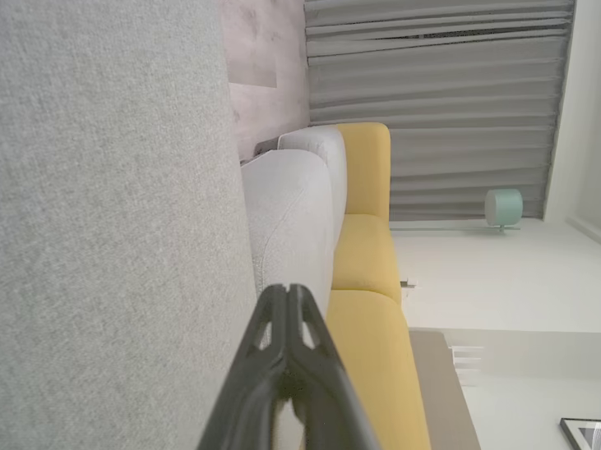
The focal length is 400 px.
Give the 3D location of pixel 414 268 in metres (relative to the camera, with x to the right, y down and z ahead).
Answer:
(0.765, 0.299, 2.719)

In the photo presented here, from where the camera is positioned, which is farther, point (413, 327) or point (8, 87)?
point (413, 327)

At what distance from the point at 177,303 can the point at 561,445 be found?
1950 mm

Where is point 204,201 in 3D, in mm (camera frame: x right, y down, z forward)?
(-64, -15, 268)

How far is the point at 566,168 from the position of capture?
11.305 ft

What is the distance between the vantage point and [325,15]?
3385 millimetres

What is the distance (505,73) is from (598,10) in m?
0.727

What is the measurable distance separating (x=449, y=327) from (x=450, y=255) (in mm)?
1021

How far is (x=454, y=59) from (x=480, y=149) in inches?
30.17

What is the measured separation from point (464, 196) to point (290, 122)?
6.094 feet

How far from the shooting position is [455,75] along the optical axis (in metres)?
3.404

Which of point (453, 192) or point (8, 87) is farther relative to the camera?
point (453, 192)

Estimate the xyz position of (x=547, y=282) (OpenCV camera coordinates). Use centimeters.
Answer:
(147.2, 34.8, 241.6)

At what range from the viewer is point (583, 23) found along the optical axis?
3133 mm

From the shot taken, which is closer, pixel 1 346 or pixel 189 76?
pixel 1 346

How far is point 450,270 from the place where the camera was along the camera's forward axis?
265.5 cm

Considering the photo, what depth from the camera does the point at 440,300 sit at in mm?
2277

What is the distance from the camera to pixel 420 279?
2.555 meters

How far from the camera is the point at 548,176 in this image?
3508 mm

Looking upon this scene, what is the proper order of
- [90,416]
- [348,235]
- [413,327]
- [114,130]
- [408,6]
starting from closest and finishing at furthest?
[90,416]
[114,130]
[413,327]
[348,235]
[408,6]

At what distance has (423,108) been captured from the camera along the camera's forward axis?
11.498ft

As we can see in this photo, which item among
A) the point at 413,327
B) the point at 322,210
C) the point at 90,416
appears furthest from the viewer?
the point at 413,327

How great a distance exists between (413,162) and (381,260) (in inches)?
72.50
